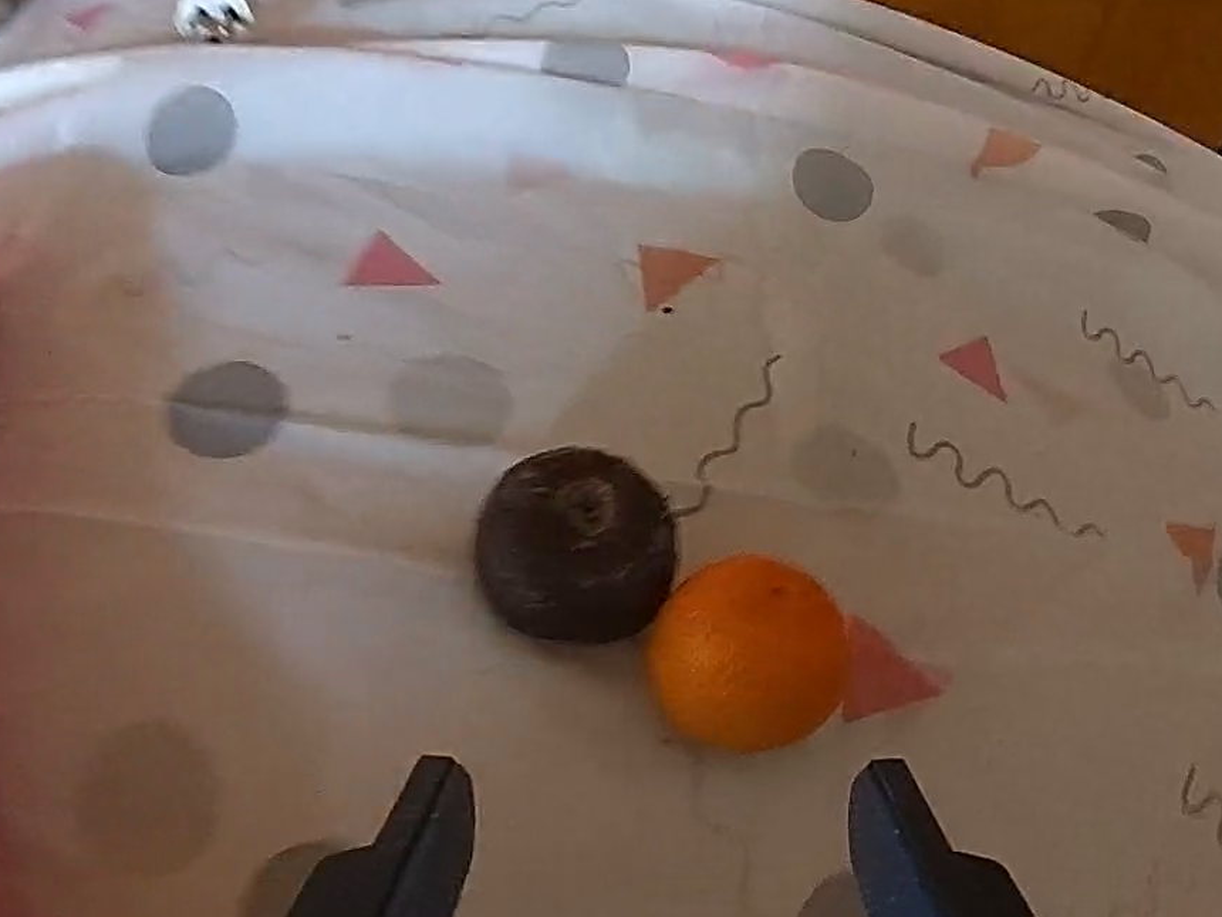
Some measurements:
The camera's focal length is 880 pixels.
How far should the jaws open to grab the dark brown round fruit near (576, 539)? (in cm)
It measures about 4.0 centimeters.
